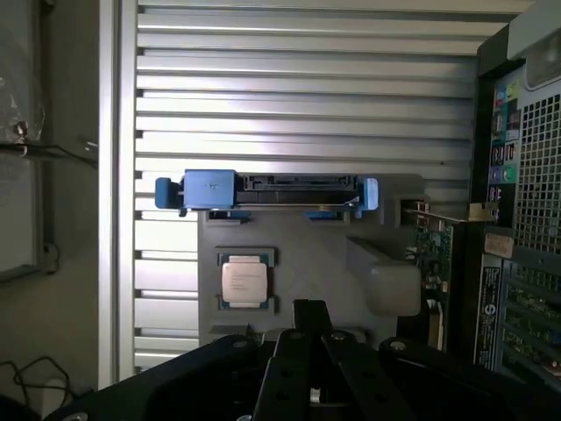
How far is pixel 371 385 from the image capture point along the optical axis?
0.08 m

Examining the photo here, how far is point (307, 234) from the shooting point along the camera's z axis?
0.33 metres

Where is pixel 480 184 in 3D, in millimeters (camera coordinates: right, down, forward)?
(184, -28, 314)

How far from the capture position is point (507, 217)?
284 millimetres

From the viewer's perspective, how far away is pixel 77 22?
112.2 cm

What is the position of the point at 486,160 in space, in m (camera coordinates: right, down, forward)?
(0.188, -0.050, 0.312)

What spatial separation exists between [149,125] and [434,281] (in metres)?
0.29

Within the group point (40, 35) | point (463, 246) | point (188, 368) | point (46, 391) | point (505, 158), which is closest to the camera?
point (188, 368)

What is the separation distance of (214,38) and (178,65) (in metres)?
0.04

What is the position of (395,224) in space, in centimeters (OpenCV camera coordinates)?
(9.9, 0.9, 29.5)

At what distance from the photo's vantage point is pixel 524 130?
0.873 feet

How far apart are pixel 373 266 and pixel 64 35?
1.35 meters

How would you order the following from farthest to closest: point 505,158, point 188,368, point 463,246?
point 463,246 → point 505,158 → point 188,368

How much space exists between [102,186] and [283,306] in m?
0.21

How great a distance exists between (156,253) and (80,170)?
1008 mm

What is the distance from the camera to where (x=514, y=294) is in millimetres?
300

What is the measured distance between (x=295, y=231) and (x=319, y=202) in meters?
0.15

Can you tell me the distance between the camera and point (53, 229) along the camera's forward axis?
1181 mm

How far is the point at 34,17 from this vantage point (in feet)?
3.52

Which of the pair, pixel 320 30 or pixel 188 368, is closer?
pixel 188 368

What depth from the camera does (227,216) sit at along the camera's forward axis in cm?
32.8

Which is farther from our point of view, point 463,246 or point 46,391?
point 46,391
